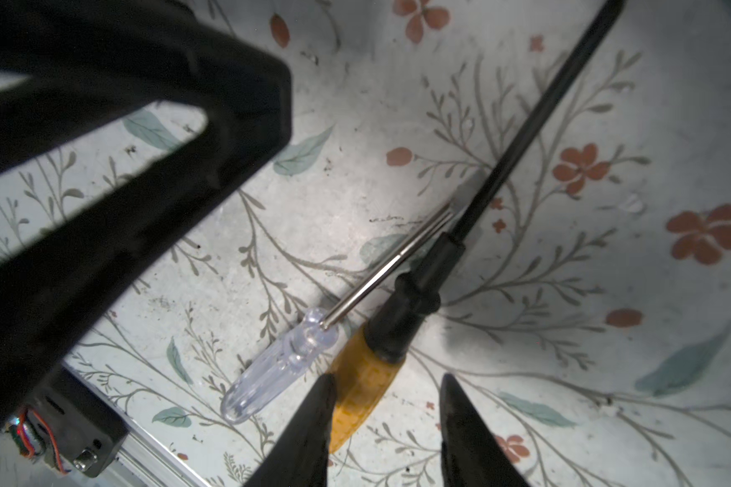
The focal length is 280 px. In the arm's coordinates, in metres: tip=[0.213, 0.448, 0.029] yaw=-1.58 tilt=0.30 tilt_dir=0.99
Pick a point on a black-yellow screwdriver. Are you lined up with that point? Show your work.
Black-yellow screwdriver: at (366, 365)
Where the gripper would land: (384, 390)
Error right in the image ≈ -0.006 m
Error up in the image ≈ 0.009 m
Image right, in the arm's axes = (cos(yaw), sin(yaw)) = (cos(-1.58), sin(-1.58)) = (-0.009, -1.000)
Image up, in the arm's axes = (-sin(yaw), cos(yaw)) = (1.000, -0.009)
Move = error right * image right + error up * image up = -0.006 * (-0.009, -1.000) + 0.009 * (1.000, -0.009) = (0.009, 0.006) m
New position = tip + move = (0.213, 0.448) + (0.009, 0.006) = (0.222, 0.454) m
Distance to move = sqrt(0.009^2 + 0.006^2) = 0.011 m
Lined up (within 0.02 m)? 0.011 < 0.02, so yes
